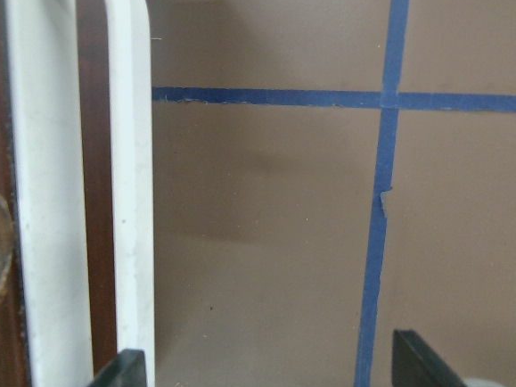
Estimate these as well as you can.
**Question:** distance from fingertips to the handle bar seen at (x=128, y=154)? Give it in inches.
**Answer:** 3.5 inches

